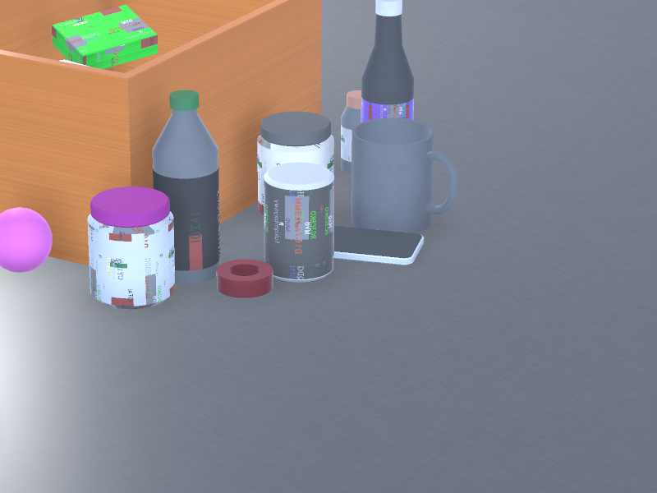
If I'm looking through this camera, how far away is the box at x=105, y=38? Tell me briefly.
Roughly 8.8 feet from the viewpoint.
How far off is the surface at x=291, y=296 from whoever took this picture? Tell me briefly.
It's roughly 7.9 feet from the lens.
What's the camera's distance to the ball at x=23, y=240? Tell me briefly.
I'd estimate 8.0 feet.
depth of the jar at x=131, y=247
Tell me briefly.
Around 7.7 feet.
